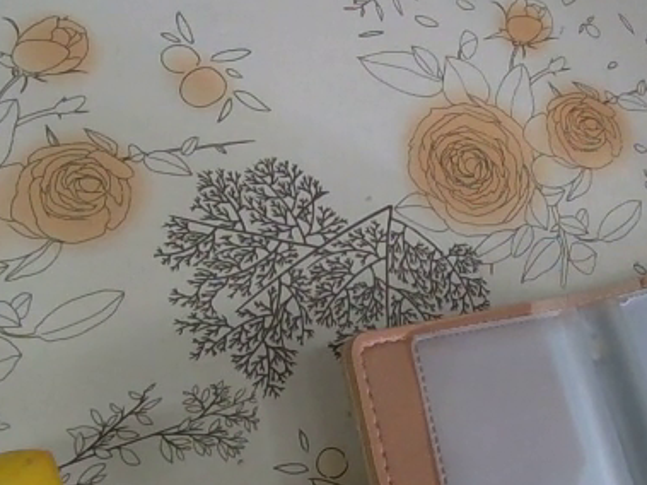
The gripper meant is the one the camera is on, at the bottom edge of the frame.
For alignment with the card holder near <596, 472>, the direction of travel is right.
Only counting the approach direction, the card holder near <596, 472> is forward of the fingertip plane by 57 mm.
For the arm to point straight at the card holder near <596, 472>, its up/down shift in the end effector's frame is 57 mm down.
